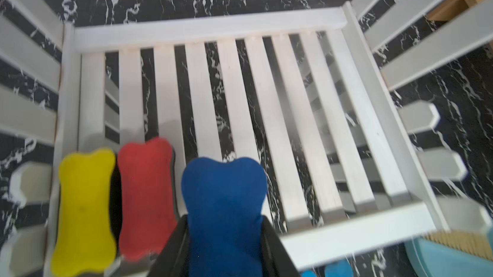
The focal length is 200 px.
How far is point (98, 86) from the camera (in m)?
0.17
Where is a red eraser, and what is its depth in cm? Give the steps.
Location: (144, 160)
Opposite edges: (122, 199), (173, 198)
Span in pixels = √((173 − 122)² + (199 − 198)²) = 51 px
Real span ≈ 3.4 cm
Distance = focal length × real span ÷ span in pixels = 200 × 3.4 ÷ 51 = 13.3 cm
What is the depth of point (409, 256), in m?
0.28
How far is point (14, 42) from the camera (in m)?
0.12
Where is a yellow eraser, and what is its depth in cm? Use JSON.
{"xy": [86, 248], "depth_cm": 12.3}
